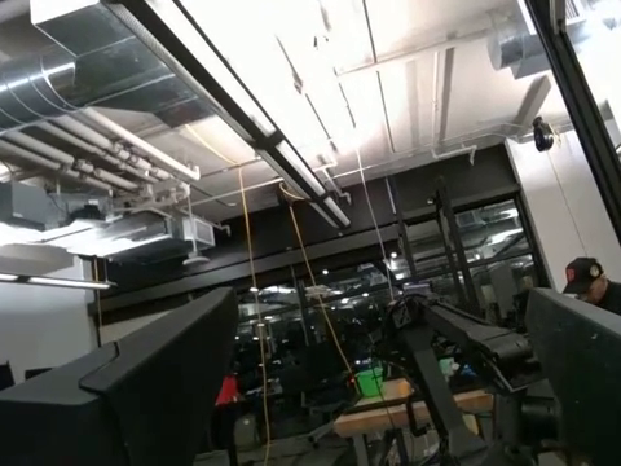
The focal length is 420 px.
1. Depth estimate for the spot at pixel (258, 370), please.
Roughly 5.00 meters from the viewpoint.
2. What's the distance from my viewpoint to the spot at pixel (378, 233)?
The depth is 5.28 meters.
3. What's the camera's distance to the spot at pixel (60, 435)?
Estimated at 0.05 meters.
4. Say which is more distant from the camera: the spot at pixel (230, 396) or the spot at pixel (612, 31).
My answer is the spot at pixel (230, 396).
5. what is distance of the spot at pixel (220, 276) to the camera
That's 5.53 meters.
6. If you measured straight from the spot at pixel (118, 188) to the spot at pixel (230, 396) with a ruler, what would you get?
Approximately 2.53 meters.
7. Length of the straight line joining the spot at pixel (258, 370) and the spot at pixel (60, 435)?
5.23 meters
